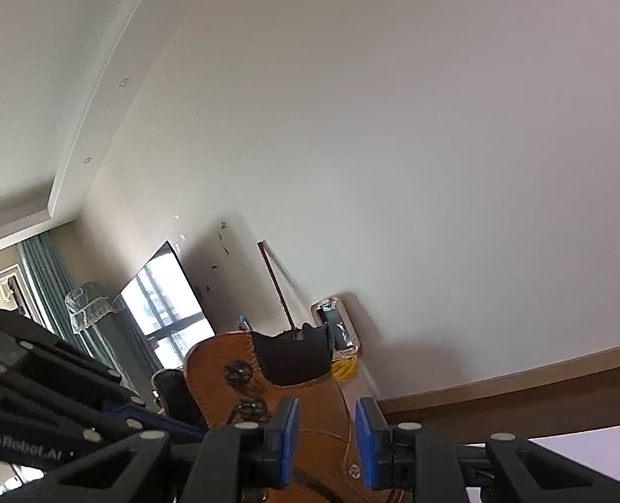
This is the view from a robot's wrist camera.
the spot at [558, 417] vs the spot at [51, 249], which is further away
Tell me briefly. The spot at [51, 249] is more distant.
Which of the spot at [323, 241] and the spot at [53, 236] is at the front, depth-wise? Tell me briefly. The spot at [323, 241] is nearer.
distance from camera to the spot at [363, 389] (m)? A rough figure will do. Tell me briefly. Looks like 1.9 m.
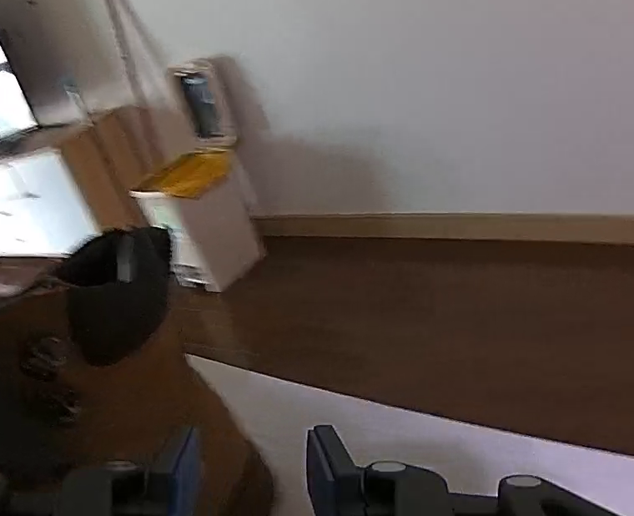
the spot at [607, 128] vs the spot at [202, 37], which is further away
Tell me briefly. The spot at [202, 37] is more distant.
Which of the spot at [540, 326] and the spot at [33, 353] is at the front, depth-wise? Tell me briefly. The spot at [33, 353] is nearer.
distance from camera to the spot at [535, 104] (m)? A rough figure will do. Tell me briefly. Looks like 1.4 m.
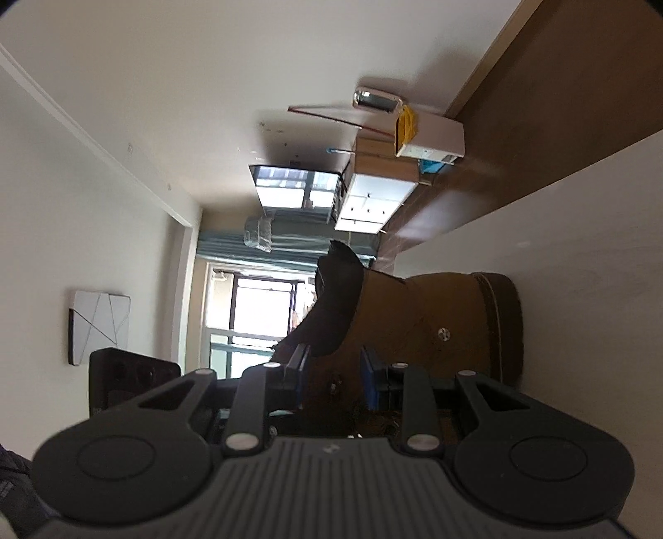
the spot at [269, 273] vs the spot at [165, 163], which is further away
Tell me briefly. The spot at [269, 273] is more distant.
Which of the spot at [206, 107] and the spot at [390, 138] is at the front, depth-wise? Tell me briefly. The spot at [206, 107] is nearer.
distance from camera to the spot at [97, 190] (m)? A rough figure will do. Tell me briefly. Looks like 1.9 m.
